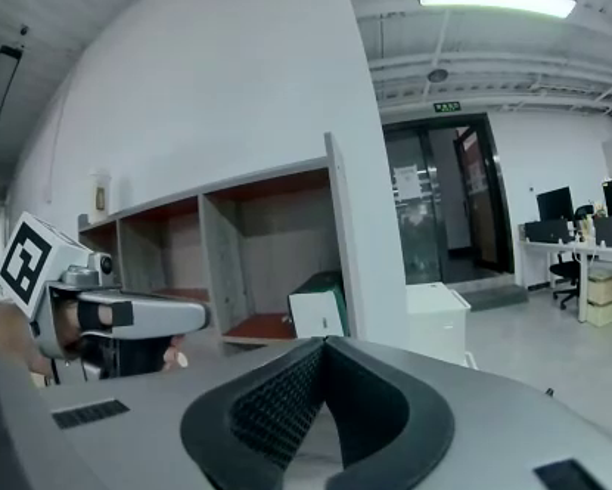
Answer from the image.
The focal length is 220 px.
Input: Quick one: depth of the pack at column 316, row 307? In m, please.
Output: Around 0.307 metres.
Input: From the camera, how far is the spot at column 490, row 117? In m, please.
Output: Roughly 2.202 metres from the viewpoint.
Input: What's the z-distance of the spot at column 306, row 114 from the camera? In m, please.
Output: Close to 0.457 metres.
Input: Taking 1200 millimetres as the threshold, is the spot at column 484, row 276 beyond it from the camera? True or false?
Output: True.
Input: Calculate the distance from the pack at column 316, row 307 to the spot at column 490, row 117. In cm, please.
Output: ~370.0 centimetres
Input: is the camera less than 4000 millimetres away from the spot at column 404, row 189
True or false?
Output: True.
